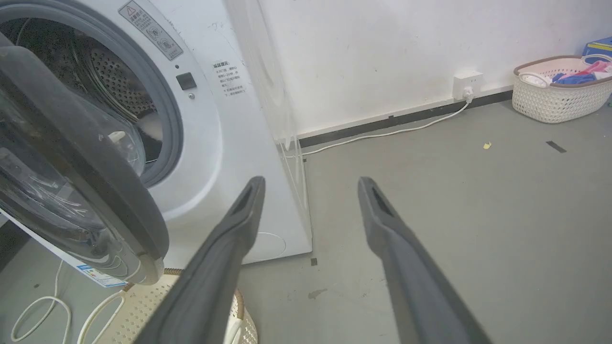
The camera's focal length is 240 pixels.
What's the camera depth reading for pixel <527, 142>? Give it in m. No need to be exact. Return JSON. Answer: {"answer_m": 0.75}
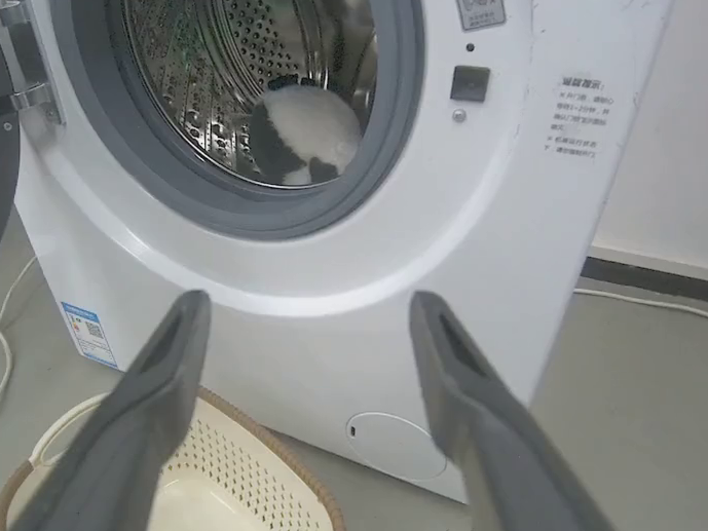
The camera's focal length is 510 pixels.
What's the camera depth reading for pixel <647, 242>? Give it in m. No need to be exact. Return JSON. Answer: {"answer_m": 0.90}
